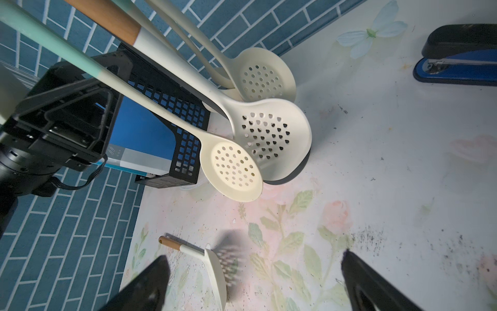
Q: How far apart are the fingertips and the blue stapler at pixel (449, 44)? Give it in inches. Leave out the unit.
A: 13
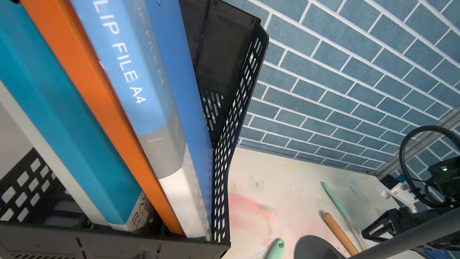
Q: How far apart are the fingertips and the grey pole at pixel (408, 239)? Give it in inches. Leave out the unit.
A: 11
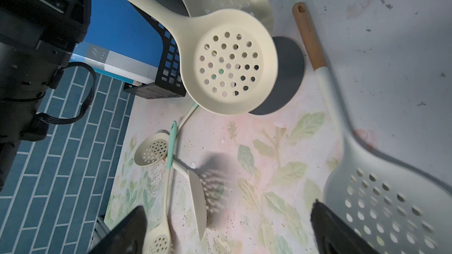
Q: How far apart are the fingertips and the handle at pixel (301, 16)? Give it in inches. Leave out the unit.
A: 12
